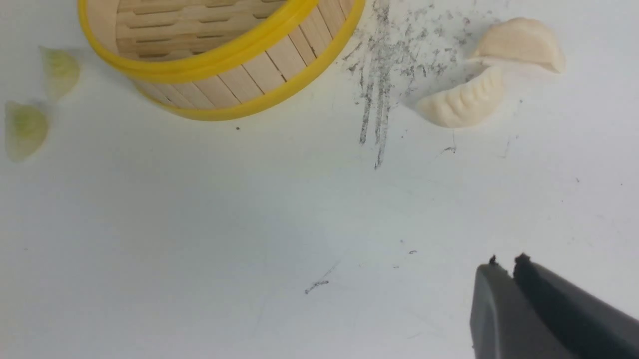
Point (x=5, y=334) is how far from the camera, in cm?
35.3 cm.
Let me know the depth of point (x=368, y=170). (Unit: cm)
30.5 cm.
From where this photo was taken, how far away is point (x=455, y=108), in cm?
28.0 cm.
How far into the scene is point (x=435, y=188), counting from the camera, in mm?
285 mm.
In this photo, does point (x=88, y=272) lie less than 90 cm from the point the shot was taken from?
Yep.
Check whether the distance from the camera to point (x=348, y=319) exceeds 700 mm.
Nope.
